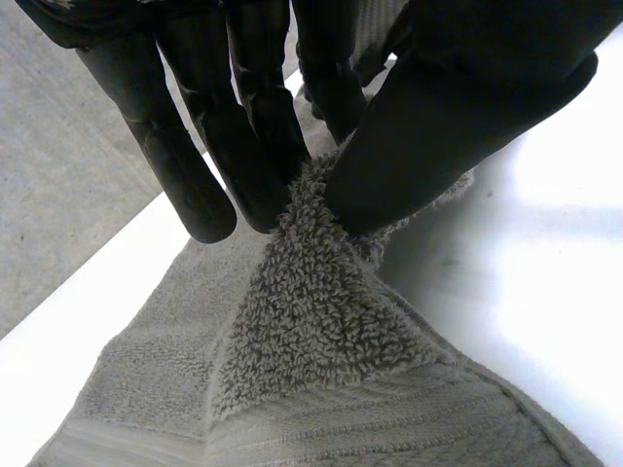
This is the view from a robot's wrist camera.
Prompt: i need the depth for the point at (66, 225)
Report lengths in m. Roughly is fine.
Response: 0.68

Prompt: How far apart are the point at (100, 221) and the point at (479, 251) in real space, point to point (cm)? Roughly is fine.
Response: 68

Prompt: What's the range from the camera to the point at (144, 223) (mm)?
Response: 664

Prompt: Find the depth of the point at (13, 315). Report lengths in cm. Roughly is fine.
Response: 65

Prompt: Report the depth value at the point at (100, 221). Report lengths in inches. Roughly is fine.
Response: 28

